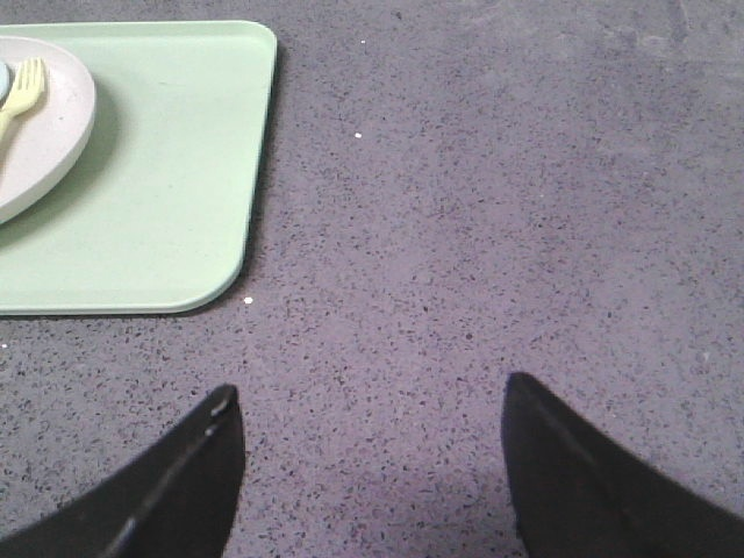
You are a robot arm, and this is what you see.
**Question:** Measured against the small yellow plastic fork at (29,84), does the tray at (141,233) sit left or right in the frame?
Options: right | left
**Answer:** right

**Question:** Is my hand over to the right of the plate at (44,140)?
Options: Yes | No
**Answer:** Yes

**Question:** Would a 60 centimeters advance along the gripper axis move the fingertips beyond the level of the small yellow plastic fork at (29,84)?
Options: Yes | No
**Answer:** Yes

